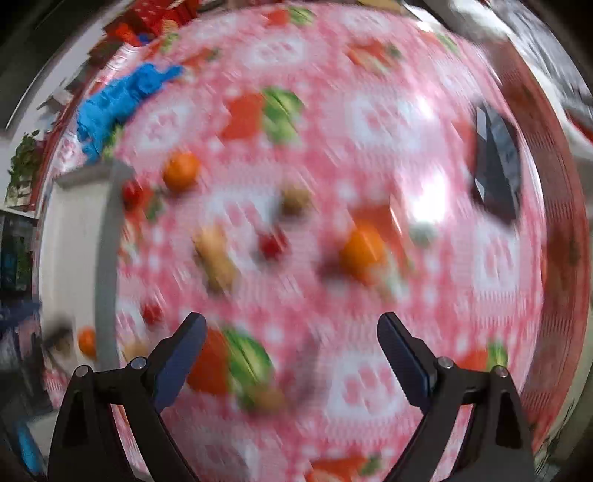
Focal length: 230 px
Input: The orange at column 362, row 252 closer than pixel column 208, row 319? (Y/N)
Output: Y.
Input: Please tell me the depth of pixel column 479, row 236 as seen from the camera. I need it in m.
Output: 0.177
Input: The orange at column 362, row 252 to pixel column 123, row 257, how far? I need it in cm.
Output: 26.7
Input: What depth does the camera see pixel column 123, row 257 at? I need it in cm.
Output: 22.6
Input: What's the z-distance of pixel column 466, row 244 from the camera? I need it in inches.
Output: 7.0
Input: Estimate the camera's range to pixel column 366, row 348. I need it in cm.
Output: 18.5
